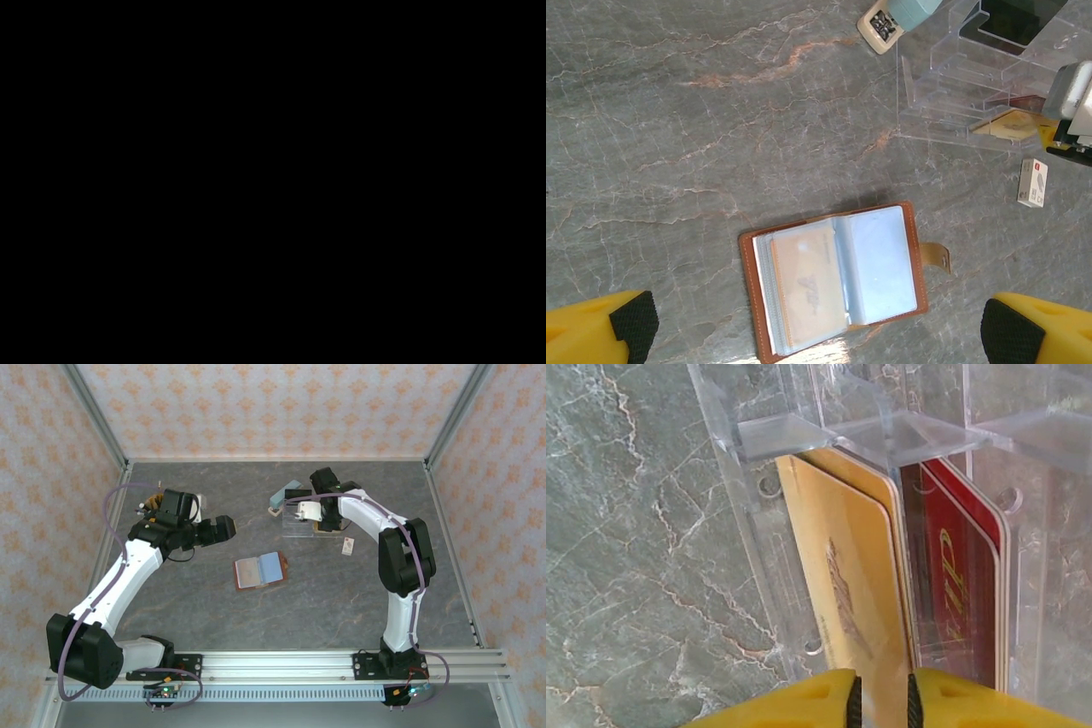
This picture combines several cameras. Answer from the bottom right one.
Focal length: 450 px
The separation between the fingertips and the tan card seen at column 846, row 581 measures 2.8 cm.
